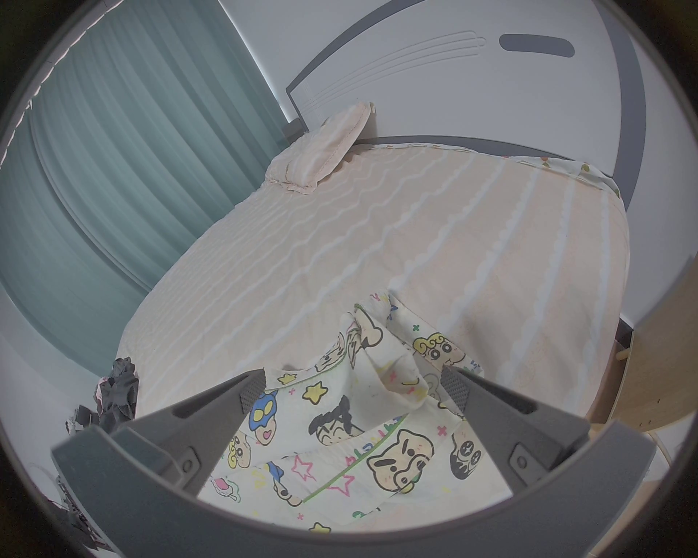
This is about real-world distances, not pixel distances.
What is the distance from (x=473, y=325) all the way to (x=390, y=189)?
1.056 ft

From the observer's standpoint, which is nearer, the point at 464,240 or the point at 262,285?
the point at 464,240

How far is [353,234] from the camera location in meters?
0.327

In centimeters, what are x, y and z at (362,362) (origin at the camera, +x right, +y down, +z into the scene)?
(1.1, 6.2, 13.4)

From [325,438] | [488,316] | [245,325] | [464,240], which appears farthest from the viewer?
[245,325]

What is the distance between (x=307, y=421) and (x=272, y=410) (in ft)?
0.156

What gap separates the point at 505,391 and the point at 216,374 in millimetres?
370

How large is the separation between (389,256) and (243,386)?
234 mm

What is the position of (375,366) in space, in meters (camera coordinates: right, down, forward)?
(0.020, 0.063, 0.129)

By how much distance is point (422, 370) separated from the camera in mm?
162

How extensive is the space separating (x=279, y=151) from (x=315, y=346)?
165.8cm

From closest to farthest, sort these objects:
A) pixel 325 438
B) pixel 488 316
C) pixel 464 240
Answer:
pixel 325 438
pixel 488 316
pixel 464 240

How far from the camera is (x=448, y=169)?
34.9 cm

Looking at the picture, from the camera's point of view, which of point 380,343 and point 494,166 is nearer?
point 380,343

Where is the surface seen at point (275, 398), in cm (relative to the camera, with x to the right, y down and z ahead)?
(-8.0, 13.0, 17.6)

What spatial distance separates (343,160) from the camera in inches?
24.61

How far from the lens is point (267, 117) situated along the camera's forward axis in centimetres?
109.7

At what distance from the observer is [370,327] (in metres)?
0.156

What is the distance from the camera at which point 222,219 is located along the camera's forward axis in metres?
0.987

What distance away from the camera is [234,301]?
14.10 inches

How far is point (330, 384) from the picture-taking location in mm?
167

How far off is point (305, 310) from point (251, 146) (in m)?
1.536

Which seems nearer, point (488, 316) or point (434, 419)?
point (434, 419)
